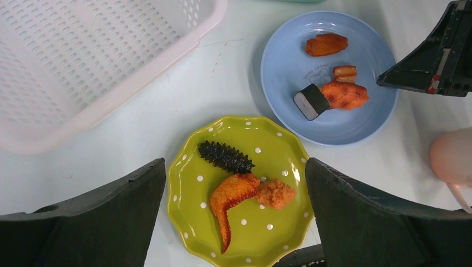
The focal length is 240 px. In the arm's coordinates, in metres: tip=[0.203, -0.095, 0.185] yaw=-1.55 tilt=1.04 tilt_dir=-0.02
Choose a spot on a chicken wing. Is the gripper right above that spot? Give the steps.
Chicken wing: at (236, 189)
Where the gripper would land: (226, 169)
Gap right in the picture ≈ 0.011 m
Gap up in the picture ≈ -0.024 m
Picture right, in the arm's axes = (cos(yaw), sin(yaw)) = (cos(-1.55), sin(-1.55)) = (0.021, -1.000)
Picture up, in the arm's axes = (-sin(yaw), cos(yaw)) = (1.000, 0.021)
Move = gap right × picture right + gap up × picture up = 0.011 × (0.021, -1.000) + (-0.024) × (1.000, 0.021) = (-0.024, -0.012) m
Goal = tip + move = (0.203, -0.095) + (-0.024, -0.012) = (0.179, -0.107) m
Distance to move = √((-0.024)² + (-0.012)²) = 0.027 m
Lined up (within 0.02 m)? 0.027 ≥ 0.02, so no
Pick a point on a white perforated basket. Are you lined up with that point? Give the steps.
White perforated basket: at (87, 49)
Where the gripper would land: (226, 169)
Gap right in the picture ≈ -0.194 m
Gap up in the picture ≈ 0.163 m
Picture right, in the arm's axes = (cos(yaw), sin(yaw)) = (cos(-1.55), sin(-1.55)) = (0.021, -1.000)
Picture up, in the arm's axes = (-sin(yaw), cos(yaw)) = (1.000, 0.021)
Move = gap right × picture right + gap up × picture up = -0.194 × (0.021, -1.000) + 0.163 × (1.000, 0.021) = (0.159, 0.197) m
Goal = tip + move = (0.203, -0.095) + (0.159, 0.197) = (0.362, 0.102) m
Distance to move = √(0.159² + 0.197²) = 0.253 m
Lined up (within 0.02 m)? 0.253 ≥ 0.02, so no
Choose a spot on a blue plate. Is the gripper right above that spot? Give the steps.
Blue plate: at (290, 69)
Where the gripper would land: (226, 169)
Gap right in the picture ≈ 0.095 m
Gap up in the picture ≈ 0.148 m
Picture right, in the arm's axes = (cos(yaw), sin(yaw)) = (cos(-1.55), sin(-1.55)) = (0.021, -1.000)
Picture up, in the arm's axes = (-sin(yaw), cos(yaw)) = (1.000, 0.021)
Move = gap right × picture right + gap up × picture up = 0.095 × (0.021, -1.000) + 0.148 × (1.000, 0.021) = (0.150, -0.092) m
Goal = tip + move = (0.203, -0.095) + (0.150, -0.092) = (0.353, -0.187) m
Distance to move = √(0.150² + (-0.092)²) = 0.176 m
Lined up (within 0.02 m)? 0.176 ≥ 0.02, so no
